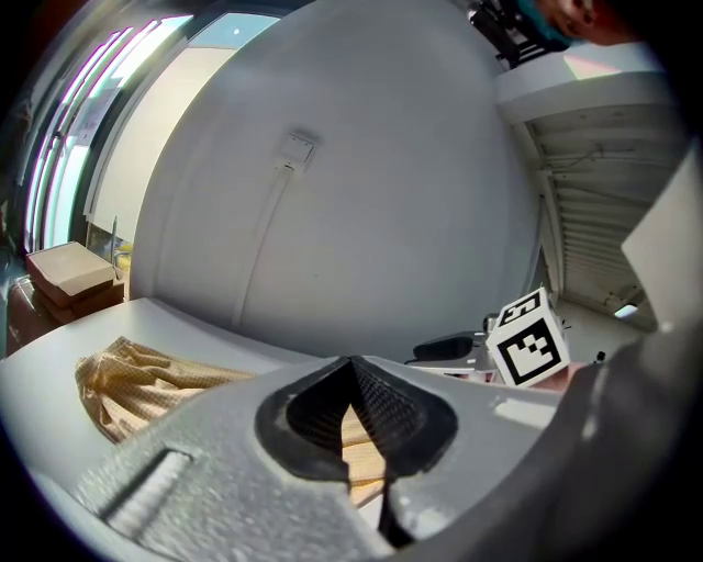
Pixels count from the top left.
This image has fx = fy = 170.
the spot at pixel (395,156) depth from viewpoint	46.0 centimetres
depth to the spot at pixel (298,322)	47.2 centimetres
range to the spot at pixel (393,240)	52.2 centimetres
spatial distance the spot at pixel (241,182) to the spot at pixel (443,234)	69.4 centimetres
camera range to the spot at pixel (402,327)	61.3 centimetres
